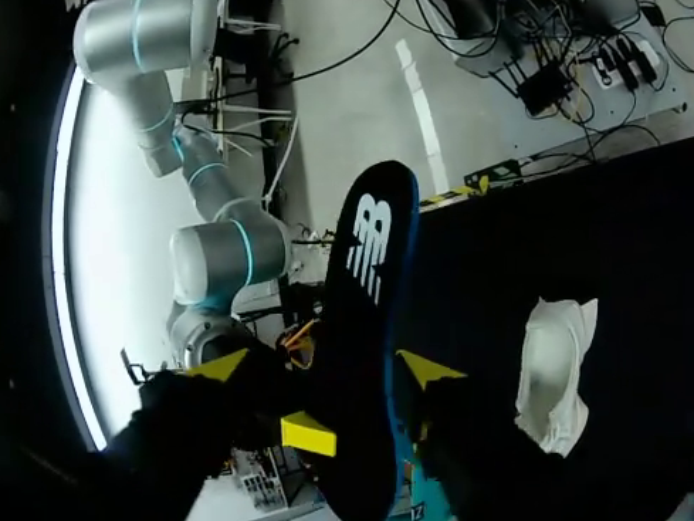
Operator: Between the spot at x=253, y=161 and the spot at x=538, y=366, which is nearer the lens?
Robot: Looking at the spot at x=538, y=366 and the spot at x=253, y=161, the camera sits closer to the spot at x=538, y=366.
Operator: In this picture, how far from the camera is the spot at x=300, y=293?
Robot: The camera depth at the spot at x=300, y=293 is 8.4 feet.
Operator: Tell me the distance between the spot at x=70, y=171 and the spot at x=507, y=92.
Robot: The spot at x=70, y=171 and the spot at x=507, y=92 are 12.2 feet apart.
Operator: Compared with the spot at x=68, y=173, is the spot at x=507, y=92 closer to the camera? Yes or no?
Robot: Yes
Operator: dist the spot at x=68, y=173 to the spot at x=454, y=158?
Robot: The distance of the spot at x=68, y=173 from the spot at x=454, y=158 is about 11.5 feet.
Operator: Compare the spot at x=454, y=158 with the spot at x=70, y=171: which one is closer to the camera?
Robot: Of the spot at x=454, y=158 and the spot at x=70, y=171, nearest the camera position is the spot at x=454, y=158.
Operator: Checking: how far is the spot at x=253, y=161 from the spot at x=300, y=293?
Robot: distance from the spot at x=253, y=161 to the spot at x=300, y=293 is roughly 5.6 feet
